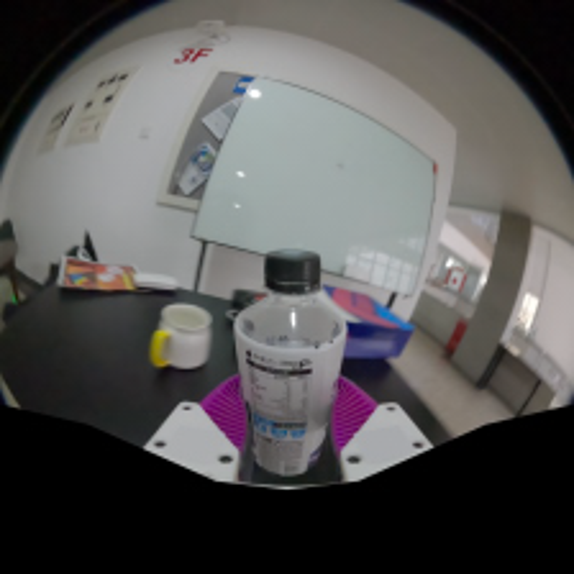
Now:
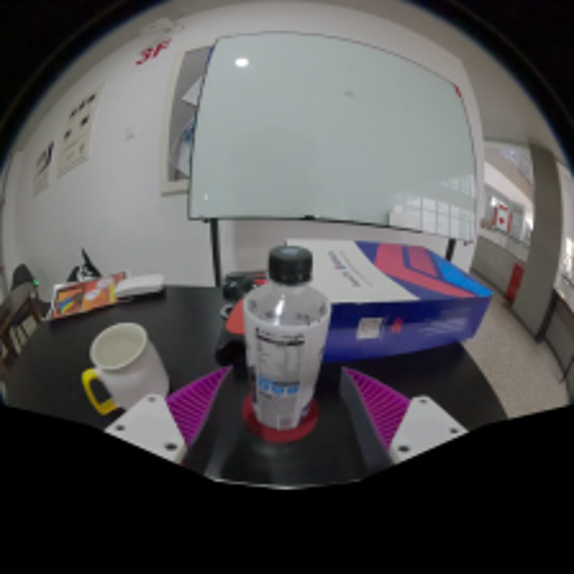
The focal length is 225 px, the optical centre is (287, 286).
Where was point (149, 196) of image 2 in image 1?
[146, 200]
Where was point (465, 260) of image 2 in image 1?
[404, 311]
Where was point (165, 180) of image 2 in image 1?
[164, 191]
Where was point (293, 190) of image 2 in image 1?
[278, 235]
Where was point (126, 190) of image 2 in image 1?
[126, 187]
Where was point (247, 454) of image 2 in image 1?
hidden
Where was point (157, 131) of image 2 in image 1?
[170, 142]
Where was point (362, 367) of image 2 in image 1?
hidden
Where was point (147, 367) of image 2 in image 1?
[207, 333]
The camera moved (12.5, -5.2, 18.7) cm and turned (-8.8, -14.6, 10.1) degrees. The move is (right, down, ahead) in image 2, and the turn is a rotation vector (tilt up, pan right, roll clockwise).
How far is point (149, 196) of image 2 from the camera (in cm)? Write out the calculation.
In image 1: (146, 200)
Lens distortion: too large to triangulate
Depth by eye ≈ 104.9 cm
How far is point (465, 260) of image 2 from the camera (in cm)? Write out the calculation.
In image 1: (404, 311)
Lens distortion: too large to triangulate
Depth by eye ≈ 129.7 cm
